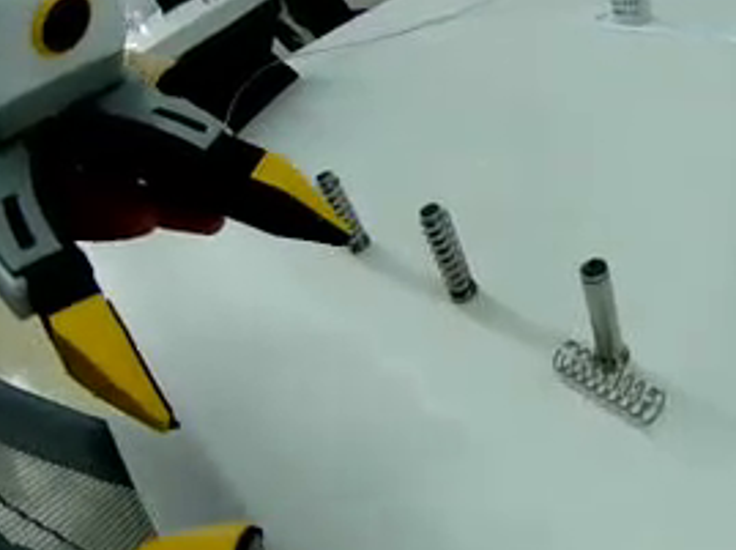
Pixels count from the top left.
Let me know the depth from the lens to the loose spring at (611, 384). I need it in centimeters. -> Roughly 23.0 centimeters from the viewpoint.
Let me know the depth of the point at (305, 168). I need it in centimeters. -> Roughly 52.0 centimeters from the viewpoint.
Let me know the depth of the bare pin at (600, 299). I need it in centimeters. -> Roughly 21.1 centimeters from the viewpoint.
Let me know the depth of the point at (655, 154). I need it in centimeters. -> Roughly 33.4 centimeters from the viewpoint.
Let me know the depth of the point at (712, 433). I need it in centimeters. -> Roughly 19.2 centimeters from the viewpoint.
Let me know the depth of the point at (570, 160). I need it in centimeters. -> Roughly 36.6 centimeters from the viewpoint.
